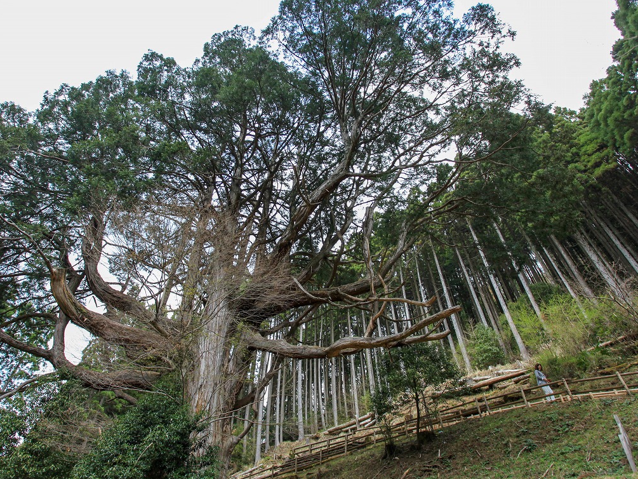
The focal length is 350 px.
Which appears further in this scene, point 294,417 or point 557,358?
point 294,417

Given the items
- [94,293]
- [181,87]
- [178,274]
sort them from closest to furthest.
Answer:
[178,274]
[94,293]
[181,87]

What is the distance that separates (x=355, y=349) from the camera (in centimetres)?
631

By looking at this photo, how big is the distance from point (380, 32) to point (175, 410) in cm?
972

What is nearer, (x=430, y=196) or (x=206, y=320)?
(x=206, y=320)

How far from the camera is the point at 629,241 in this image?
721 inches

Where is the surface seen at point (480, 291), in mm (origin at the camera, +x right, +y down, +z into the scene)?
(8163, 2647, 18487)

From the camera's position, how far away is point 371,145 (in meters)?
10.8

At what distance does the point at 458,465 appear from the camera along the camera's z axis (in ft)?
22.7

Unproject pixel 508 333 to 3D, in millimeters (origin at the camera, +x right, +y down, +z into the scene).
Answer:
(8327, 4136, 16200)

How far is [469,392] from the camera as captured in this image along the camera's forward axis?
28.5 ft

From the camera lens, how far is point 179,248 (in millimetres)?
6193

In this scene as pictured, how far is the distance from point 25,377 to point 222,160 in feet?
25.4

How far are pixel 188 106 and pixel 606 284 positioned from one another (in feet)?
47.1

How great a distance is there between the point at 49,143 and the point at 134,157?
240 cm

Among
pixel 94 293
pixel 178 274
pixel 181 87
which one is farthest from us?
pixel 181 87

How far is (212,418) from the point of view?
6005mm

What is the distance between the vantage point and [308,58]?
977 centimetres

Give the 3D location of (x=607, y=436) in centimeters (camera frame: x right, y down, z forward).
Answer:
(463, 316, 598)

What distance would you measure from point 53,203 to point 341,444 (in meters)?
10.8

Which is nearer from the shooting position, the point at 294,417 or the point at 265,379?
the point at 265,379

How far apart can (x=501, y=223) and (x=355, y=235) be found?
5938 mm

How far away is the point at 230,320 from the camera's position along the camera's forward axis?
743 centimetres
